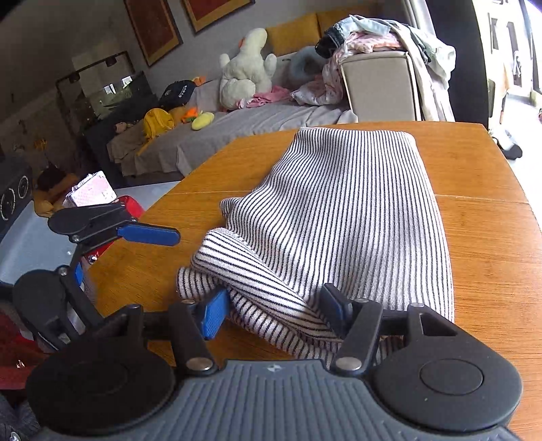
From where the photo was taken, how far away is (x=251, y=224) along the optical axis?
0.716 ft

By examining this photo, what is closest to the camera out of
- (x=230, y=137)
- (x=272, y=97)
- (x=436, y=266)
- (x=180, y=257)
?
(x=436, y=266)

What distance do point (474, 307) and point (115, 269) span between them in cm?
41.9

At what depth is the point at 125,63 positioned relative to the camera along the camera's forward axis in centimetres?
224.2

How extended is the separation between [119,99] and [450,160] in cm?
326.9

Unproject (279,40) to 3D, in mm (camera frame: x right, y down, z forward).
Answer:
(38, -1280, 1354)

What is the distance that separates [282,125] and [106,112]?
2.552 metres

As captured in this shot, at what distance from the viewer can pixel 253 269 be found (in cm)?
16.1

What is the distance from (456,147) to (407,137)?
0.359 feet

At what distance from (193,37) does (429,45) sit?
6.673ft

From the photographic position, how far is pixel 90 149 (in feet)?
6.461

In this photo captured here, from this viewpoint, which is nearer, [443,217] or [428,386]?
[428,386]

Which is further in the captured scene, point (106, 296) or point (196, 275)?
point (106, 296)

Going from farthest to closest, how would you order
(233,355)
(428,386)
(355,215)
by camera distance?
(355,215) > (233,355) > (428,386)

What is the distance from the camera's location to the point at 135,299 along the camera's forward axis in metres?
0.252

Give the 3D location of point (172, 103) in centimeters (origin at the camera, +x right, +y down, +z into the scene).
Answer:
(-90.0, -112.1, 191.2)

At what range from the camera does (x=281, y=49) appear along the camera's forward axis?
1.382 metres

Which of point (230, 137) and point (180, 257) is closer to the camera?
point (180, 257)

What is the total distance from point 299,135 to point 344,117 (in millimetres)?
588

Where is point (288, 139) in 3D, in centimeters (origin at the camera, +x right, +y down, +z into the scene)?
(3.0, -18.7, 50.0)

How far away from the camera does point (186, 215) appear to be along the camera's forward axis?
1.221ft

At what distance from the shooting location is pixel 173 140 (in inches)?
61.02

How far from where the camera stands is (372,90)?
710 mm
